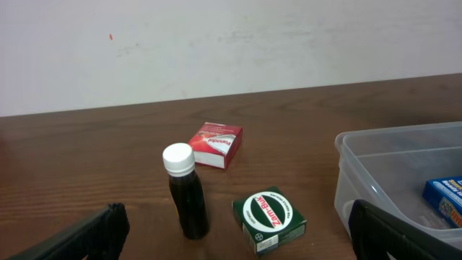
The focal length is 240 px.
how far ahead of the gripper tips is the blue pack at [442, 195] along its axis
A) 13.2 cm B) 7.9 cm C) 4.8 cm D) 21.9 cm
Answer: A
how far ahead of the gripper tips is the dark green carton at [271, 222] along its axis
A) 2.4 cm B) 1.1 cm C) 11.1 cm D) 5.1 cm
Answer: C
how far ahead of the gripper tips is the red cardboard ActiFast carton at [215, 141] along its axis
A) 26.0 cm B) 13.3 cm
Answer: A
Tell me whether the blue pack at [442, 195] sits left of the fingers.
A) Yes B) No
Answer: B
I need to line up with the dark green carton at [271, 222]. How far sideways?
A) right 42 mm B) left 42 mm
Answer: A
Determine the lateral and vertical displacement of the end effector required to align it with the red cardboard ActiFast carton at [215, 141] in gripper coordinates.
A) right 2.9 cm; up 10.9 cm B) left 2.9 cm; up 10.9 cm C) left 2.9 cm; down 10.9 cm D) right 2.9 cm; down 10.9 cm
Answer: C
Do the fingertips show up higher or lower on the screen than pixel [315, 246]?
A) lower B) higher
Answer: B
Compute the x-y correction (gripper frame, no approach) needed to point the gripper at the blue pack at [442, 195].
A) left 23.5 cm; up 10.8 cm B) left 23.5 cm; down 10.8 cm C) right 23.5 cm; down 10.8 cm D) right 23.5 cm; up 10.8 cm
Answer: C
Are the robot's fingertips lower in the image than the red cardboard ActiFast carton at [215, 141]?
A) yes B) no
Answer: A
